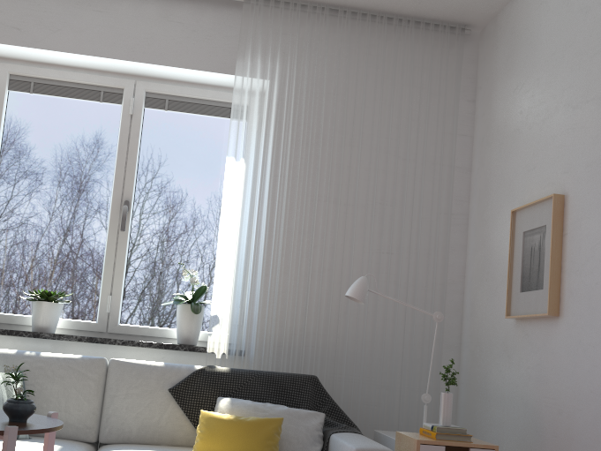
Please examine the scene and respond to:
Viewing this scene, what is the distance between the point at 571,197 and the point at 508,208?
63cm

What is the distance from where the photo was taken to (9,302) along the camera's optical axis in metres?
4.26

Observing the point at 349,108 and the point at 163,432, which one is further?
the point at 349,108

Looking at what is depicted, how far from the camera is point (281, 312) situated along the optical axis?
4153 millimetres

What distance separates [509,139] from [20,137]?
8.76 ft

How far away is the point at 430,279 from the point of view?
4.33 metres

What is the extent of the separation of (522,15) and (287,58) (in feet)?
4.10

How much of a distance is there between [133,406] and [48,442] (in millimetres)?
1194

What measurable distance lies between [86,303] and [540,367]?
243cm

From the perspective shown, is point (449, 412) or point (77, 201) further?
point (77, 201)

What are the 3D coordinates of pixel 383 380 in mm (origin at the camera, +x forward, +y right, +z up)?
(4218, 449, -841)

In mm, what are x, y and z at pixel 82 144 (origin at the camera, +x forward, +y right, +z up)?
(4448, -1241, 461)

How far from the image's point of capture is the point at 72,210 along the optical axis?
4386 millimetres

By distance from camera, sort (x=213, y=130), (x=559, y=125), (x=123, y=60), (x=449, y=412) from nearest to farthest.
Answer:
1. (x=449, y=412)
2. (x=559, y=125)
3. (x=123, y=60)
4. (x=213, y=130)

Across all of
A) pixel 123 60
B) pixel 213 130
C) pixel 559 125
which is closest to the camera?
pixel 559 125

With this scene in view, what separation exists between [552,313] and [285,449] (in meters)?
1.29

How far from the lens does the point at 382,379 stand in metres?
4.22

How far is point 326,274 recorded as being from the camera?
13.9 feet

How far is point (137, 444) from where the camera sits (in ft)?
11.9

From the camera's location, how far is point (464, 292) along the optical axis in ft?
14.5

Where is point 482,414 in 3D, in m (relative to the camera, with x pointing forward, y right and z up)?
(3.97, 0.93, -0.96)

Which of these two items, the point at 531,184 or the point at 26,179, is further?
the point at 26,179

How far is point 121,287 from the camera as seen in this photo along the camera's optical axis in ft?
14.2
